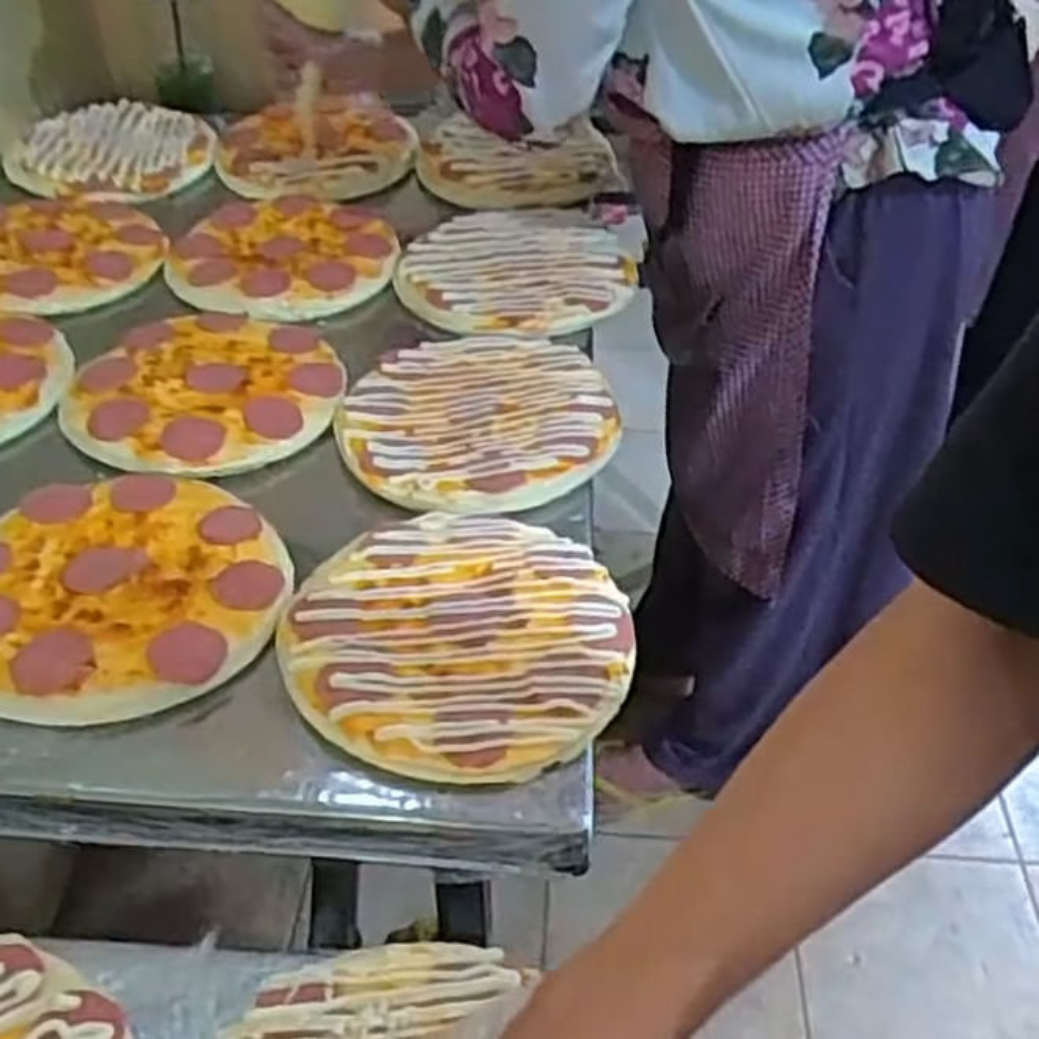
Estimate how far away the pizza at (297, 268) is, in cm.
95.4
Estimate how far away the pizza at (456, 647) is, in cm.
61.3
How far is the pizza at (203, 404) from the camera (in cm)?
79.7
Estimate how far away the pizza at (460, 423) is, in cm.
76.3
